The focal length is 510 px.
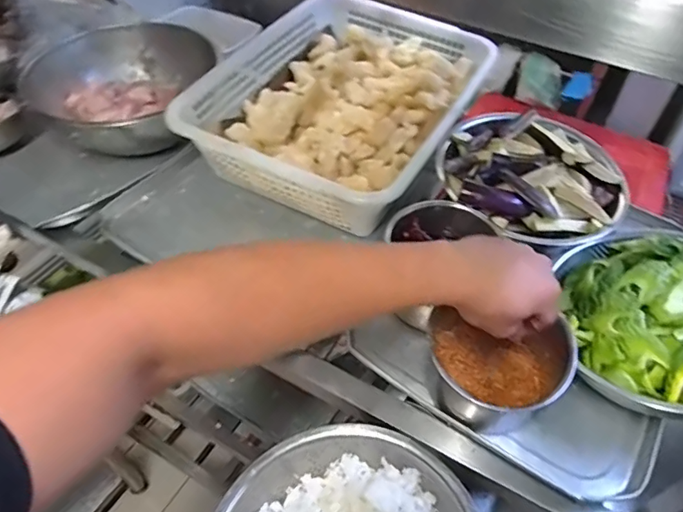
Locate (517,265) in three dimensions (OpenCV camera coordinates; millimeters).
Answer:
(150, 7, 429)

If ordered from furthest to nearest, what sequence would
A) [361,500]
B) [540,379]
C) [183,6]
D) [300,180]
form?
[183,6] > [300,180] > [540,379] > [361,500]

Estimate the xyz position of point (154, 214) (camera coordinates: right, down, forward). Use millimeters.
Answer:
(-261, -59, 741)

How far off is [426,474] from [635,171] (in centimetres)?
137.7

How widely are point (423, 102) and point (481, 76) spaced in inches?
4.07

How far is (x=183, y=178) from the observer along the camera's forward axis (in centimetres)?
77.4

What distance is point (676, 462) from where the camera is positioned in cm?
63.9

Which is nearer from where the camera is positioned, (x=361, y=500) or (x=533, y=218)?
(x=361, y=500)

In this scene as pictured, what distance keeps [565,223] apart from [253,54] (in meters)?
0.53

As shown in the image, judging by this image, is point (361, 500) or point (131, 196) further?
point (131, 196)

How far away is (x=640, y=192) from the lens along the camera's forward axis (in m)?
1.40

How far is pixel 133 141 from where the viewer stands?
2.388ft

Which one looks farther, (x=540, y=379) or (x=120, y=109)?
(x=120, y=109)

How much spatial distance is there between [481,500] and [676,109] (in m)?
1.48

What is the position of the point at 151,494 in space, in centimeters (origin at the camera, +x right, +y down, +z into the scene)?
(-50.9, 64.3, 144.7)

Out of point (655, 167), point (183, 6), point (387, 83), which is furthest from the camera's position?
point (183, 6)

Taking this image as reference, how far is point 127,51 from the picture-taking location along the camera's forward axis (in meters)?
0.90

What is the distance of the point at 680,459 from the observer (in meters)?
0.64

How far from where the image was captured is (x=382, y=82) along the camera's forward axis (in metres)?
0.81

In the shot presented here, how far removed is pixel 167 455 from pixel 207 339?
1324 millimetres

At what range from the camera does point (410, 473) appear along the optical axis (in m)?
0.49

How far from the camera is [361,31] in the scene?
0.87 meters

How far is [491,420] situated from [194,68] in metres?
0.72
